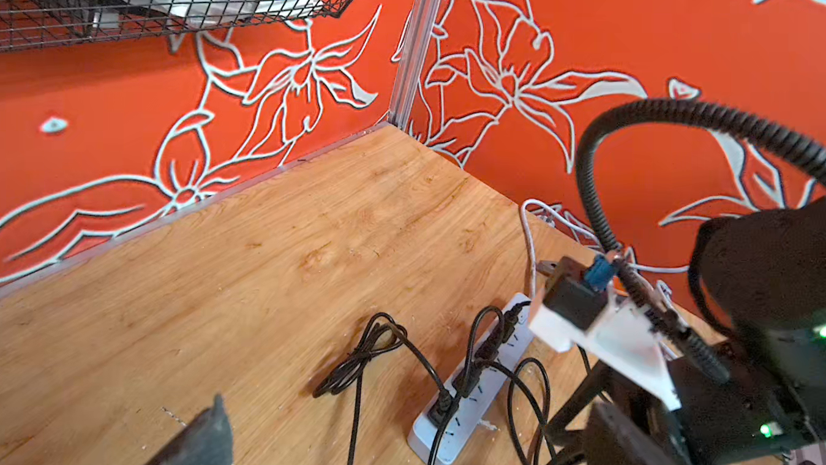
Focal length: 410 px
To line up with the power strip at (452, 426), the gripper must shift right.
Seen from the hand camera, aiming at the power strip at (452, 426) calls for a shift down.
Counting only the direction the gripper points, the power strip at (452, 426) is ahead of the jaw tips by 19.1 cm.
